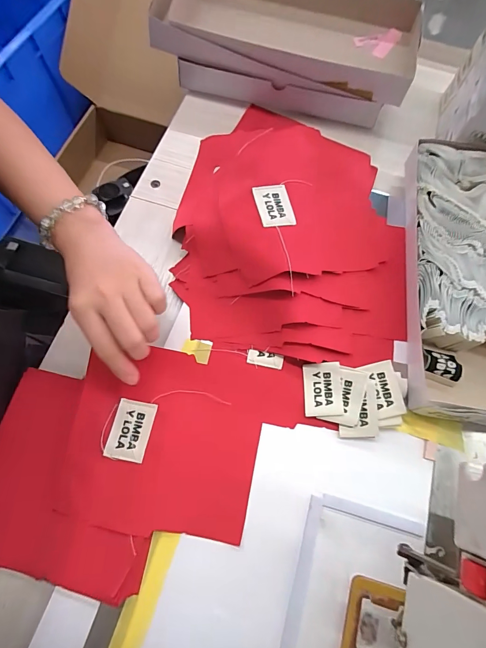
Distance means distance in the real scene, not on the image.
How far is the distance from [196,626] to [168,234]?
370mm

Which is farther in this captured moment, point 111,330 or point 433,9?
point 433,9

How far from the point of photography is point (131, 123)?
0.69 metres

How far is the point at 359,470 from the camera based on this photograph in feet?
0.98

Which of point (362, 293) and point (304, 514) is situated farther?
point (362, 293)

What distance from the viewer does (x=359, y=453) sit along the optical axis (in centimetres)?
30.3

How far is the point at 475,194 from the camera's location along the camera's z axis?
0.37 m

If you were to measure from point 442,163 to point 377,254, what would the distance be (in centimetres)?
13.8

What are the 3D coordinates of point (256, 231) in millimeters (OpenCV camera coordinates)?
(14, -89, 319)

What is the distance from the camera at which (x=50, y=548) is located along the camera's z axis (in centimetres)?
28.2

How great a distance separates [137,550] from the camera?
0.27 m

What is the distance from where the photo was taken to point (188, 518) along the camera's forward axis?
0.28 m

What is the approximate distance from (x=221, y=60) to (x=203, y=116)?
0.07 m

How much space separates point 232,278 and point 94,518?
24.0 centimetres

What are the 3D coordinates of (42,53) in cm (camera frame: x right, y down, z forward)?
(-35.8, -48.6, 60.4)

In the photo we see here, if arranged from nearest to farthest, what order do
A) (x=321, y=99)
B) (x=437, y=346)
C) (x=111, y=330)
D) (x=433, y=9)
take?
1. (x=111, y=330)
2. (x=437, y=346)
3. (x=321, y=99)
4. (x=433, y=9)

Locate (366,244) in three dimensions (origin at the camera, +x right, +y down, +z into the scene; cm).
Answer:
(13.8, -8.9, 36.7)

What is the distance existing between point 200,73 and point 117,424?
45.8cm

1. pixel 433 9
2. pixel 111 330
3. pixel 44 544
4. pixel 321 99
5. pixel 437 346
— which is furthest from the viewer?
pixel 433 9

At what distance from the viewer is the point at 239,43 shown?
0.40m

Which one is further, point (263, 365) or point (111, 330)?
point (263, 365)

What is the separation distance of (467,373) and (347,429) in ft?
0.46

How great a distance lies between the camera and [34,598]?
0.28 metres
